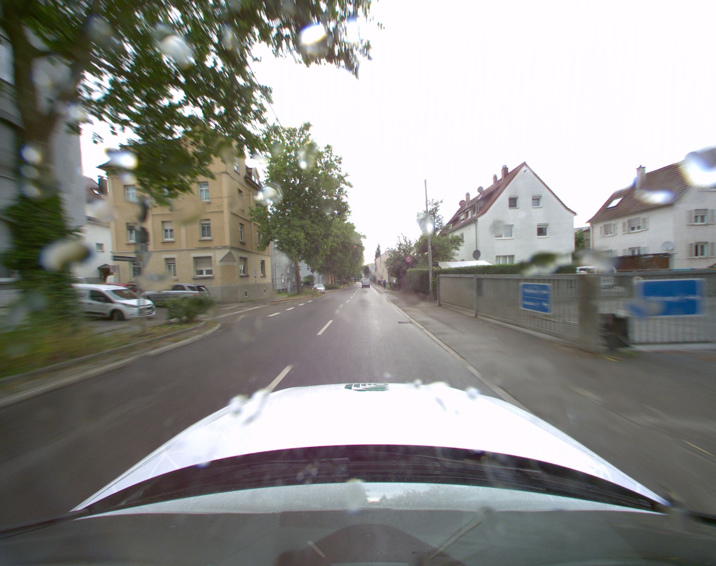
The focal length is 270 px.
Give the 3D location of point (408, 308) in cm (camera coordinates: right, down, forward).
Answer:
(253, 148, 1474)

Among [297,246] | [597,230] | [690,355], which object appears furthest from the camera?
[597,230]

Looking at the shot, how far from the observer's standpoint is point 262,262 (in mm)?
31525

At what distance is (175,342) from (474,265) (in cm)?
1785

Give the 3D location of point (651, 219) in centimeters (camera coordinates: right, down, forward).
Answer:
(2673, -570, 2484)

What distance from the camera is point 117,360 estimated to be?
5274mm

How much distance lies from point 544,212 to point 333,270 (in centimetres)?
3670

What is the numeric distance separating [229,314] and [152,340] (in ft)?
29.5

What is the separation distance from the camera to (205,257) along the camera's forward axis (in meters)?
23.7

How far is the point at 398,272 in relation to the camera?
110 ft

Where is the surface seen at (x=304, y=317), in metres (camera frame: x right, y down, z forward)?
(-2.65, 1.62, 12.06)

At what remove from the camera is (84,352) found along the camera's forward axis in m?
5.20

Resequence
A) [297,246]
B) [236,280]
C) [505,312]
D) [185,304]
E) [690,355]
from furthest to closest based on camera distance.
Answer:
[236,280] → [297,246] → [185,304] → [505,312] → [690,355]

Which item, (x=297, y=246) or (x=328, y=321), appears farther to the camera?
(x=297, y=246)

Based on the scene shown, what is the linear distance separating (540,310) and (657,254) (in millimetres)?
27319

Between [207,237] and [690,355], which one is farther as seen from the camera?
[207,237]

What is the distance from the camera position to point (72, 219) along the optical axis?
244 inches

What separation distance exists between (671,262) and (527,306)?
2785cm

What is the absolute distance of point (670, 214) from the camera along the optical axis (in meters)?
23.3

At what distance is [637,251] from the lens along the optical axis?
2635 centimetres

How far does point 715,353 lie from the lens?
4692 mm

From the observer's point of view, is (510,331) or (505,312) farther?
(505,312)

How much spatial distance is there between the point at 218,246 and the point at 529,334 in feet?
79.2
